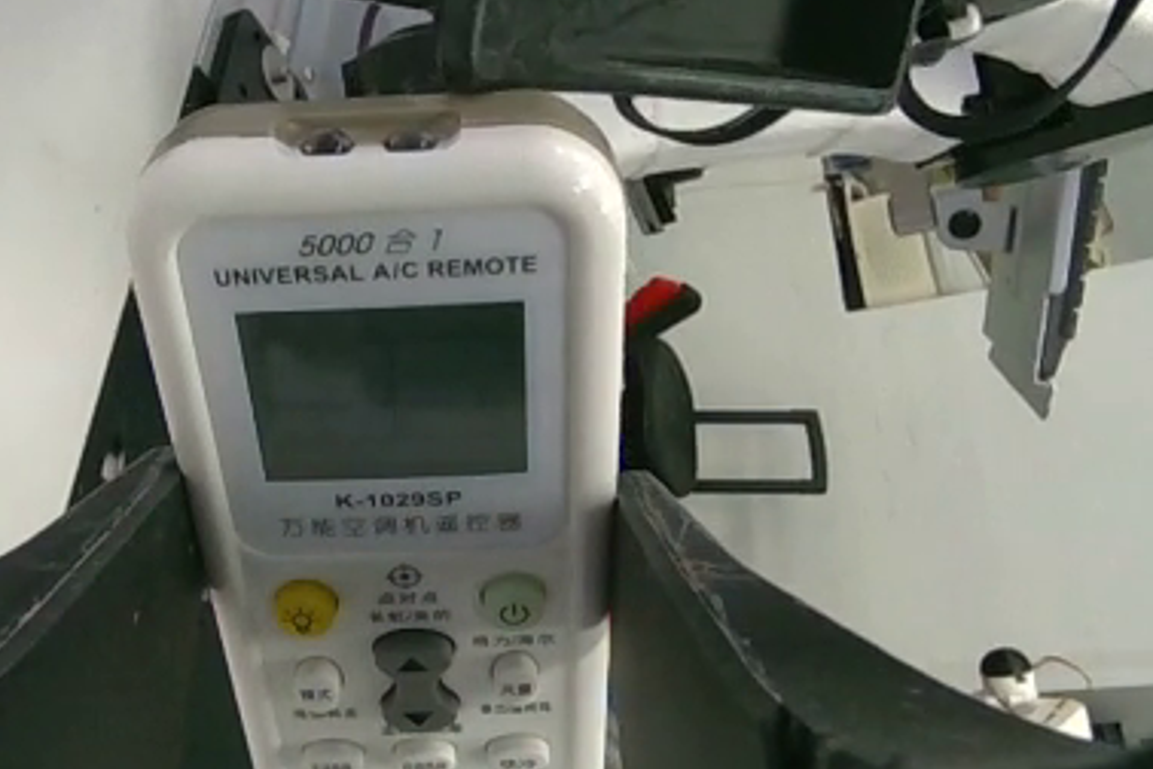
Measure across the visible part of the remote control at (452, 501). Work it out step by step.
Real size ≈ 4.6 cm
Endpoints: (193, 501), (611, 501)
Apparent size = 611 − 193 = 418 px
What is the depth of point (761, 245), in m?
2.914
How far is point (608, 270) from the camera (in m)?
0.117
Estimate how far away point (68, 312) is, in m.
0.426
